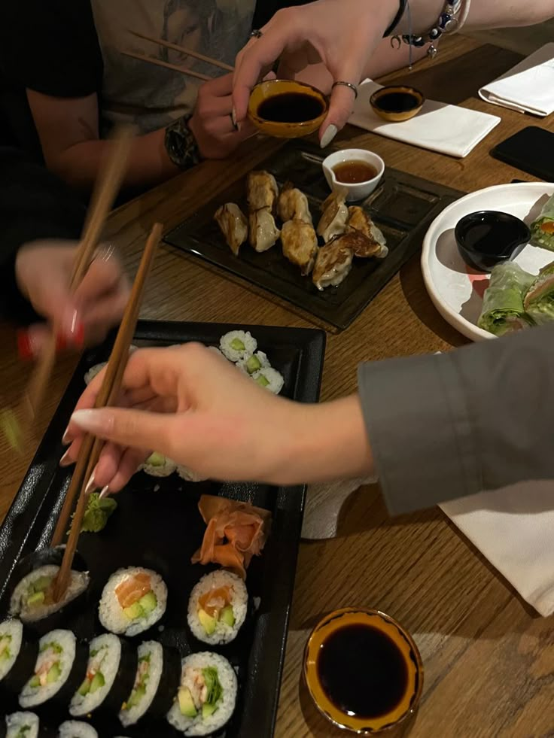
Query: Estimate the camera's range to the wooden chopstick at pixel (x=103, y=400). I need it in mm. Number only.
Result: 492
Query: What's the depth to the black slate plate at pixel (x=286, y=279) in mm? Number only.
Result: 695
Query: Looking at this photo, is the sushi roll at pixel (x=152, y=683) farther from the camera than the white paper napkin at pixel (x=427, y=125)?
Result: No
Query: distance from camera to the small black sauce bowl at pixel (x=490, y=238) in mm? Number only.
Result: 686
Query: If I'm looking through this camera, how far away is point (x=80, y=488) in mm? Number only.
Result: 512
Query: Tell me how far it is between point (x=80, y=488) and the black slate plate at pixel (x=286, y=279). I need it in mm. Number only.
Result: 268
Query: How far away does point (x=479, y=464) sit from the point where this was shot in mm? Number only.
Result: 449
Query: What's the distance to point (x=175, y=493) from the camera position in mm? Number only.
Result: 573
